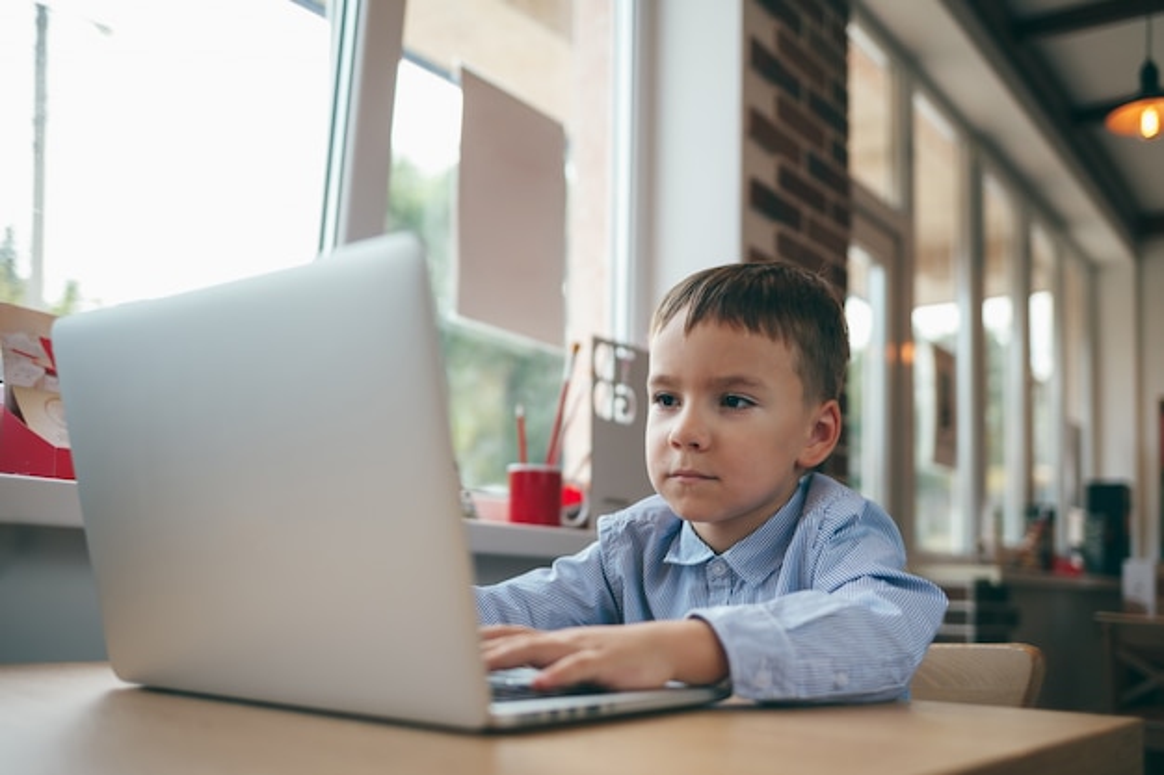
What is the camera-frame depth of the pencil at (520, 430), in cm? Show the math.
Edge pixels: (519, 404), (523, 464)
True size across the line of sight ≈ 9.9 cm
Size in the image = √((523 - 519)² + (464 - 404)²) = 60 px
Focal length ≈ 1220 px
Distance from the camera = focal length · true size / size in the image = 1220 · 9.9 / 60 = 201.3 cm
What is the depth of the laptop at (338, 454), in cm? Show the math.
Edge pixels: (56, 323), (725, 693)
True size across the line of sight ≈ 41.3 cm
Size in the image = √((725 - 56)² + (693 - 323)²) = 765 px
Distance from the camera = focal length · true size / size in the image = 1220 · 41.3 / 765 = 65.9 cm
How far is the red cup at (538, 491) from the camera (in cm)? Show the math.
Edge pixels: (535, 464), (535, 525)
True size across the line of sight ≈ 9.7 cm
Size in the image = 525 - 464 = 61 px
Distance from the camera = focal length · true size / size in the image = 1220 · 9.7 / 61 = 194.0 cm
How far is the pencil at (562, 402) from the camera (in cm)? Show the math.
Edge pixels: (575, 341), (550, 465)
True size across the line of sight ≈ 20.9 cm
Size in the image = √((575 - 550)² + (465 - 341)²) = 126 px
Distance from the camera = focal length · true size / size in the image = 1220 · 20.9 / 126 = 202.4 cm
